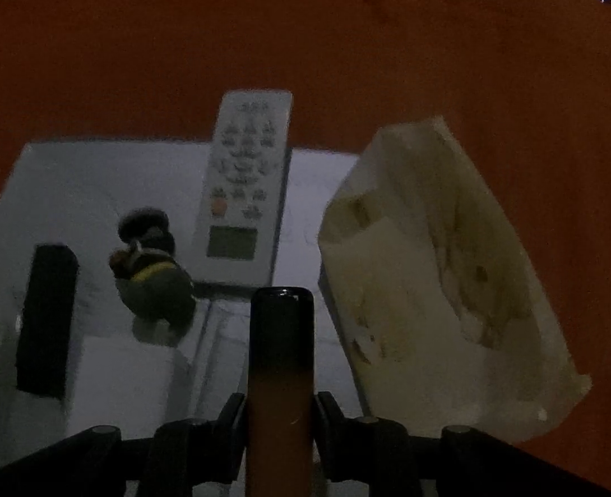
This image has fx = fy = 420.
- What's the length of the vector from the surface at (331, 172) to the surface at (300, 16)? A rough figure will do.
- about 217 millimeters
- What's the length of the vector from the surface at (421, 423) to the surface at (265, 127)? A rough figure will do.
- about 185 millimeters
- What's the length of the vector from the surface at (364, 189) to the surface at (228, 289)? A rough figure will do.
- about 93 millimeters
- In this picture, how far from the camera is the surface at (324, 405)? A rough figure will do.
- about 126 millimeters
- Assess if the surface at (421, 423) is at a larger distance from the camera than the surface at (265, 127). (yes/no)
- no
